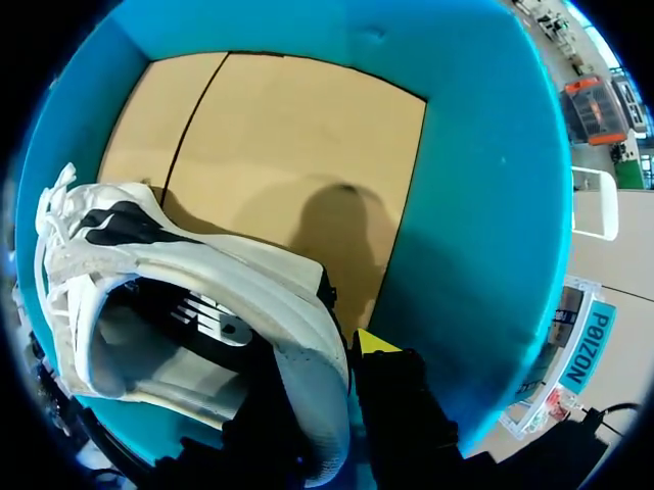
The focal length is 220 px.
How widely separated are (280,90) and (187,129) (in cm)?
9.2

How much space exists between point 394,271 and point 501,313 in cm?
10.4

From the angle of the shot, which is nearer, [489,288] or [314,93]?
[489,288]

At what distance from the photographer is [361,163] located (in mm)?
162

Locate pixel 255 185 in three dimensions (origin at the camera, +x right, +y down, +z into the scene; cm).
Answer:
(-6.7, -5.1, 15.3)

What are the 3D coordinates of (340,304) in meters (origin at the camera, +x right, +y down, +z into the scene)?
(-0.001, 0.044, 0.173)

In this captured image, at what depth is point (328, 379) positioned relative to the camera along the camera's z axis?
72 millimetres

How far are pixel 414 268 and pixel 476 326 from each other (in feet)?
0.22

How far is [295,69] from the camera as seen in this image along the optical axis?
142 mm

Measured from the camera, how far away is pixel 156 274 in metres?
0.07

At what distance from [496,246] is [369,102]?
15.9cm

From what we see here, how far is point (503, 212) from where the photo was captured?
7.1 centimetres

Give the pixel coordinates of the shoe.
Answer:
[193, 296]

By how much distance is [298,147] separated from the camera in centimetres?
15.4

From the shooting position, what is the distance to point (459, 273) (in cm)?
9.3

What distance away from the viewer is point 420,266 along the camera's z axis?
0.13 meters

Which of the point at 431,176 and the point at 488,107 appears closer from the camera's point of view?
the point at 488,107
